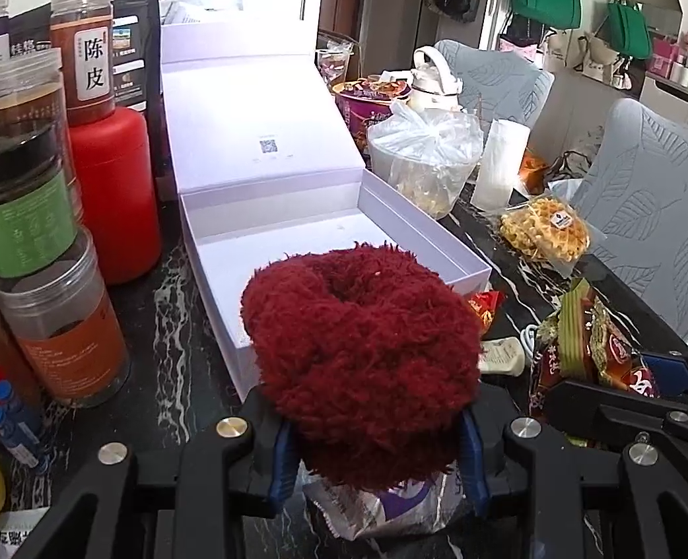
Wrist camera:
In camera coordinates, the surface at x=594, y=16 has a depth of 174.4 cm.
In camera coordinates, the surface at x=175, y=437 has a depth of 24.5 cm.
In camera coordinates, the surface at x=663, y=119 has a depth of 56.7 cm.
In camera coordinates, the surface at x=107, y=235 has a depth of 31.7 cm.
